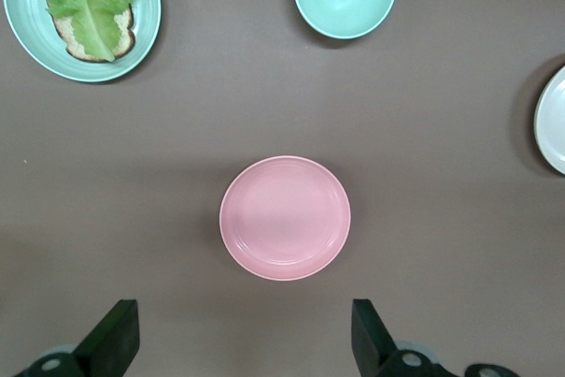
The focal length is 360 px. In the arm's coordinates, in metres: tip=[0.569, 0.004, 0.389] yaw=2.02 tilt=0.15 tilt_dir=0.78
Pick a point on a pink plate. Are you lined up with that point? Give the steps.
Pink plate: pixel (285, 218)
Where the gripper would land: (249, 153)
Error right in the image ~ 0.052 m
Error up in the image ~ -0.103 m
Image right, in the arm's axes = (cos(yaw), sin(yaw)) = (cos(2.02), sin(2.02)) = (-0.434, 0.901)
Image up, in the arm's axes = (-sin(yaw), cos(yaw)) = (-0.901, -0.434)
Move = error right * image right + error up * image up = 0.052 * (-0.434, 0.901) + (-0.103) * (-0.901, -0.434) = (0.070, 0.092) m
Target = tip + move = (0.569, 0.004) + (0.070, 0.092) = (0.639, 0.096) m
Length of the move = sqrt(0.070**2 + 0.092**2) = 0.116 m
Lined up (within 0.02 m)? 0.116 >= 0.02, so no
